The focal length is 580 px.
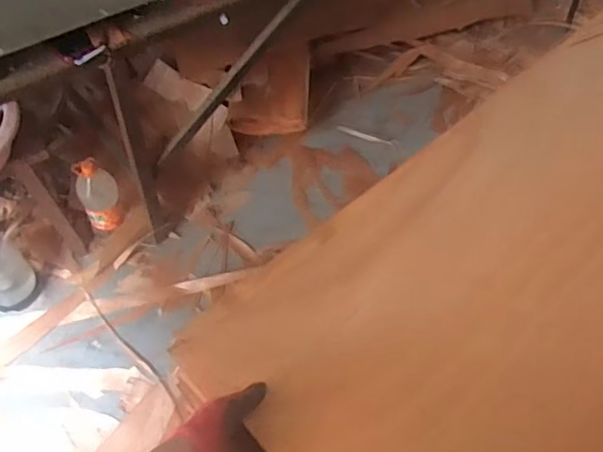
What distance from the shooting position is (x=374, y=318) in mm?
741

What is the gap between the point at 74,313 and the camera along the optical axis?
149.9 centimetres

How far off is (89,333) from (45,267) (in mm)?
227

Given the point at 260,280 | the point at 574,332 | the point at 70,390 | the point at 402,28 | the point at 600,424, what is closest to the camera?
the point at 600,424

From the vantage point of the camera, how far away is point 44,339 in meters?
1.460

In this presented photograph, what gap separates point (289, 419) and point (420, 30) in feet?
6.285

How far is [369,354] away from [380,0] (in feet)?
5.703

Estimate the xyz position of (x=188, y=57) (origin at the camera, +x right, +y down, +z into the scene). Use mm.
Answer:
(-343, -508, 1745)

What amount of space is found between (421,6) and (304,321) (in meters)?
1.798

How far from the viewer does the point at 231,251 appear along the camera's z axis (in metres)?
1.642

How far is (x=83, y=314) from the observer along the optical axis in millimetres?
1507

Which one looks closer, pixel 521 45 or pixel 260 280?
pixel 260 280

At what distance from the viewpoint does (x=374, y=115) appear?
6.675 ft

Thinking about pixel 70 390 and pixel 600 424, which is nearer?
pixel 600 424

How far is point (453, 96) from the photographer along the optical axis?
2.077 m

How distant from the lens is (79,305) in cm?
151.6

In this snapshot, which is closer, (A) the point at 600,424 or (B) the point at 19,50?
(A) the point at 600,424

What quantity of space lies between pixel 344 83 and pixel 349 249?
136.9 centimetres

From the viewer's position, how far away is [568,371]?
629 mm

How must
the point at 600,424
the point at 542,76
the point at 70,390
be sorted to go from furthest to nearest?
1. the point at 70,390
2. the point at 542,76
3. the point at 600,424

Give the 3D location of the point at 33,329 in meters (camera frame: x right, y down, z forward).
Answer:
(-0.682, 0.264, 1.469)

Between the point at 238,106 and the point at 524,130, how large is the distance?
105.5 cm

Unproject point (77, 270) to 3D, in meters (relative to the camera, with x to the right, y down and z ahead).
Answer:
(-0.606, 0.121, 1.563)
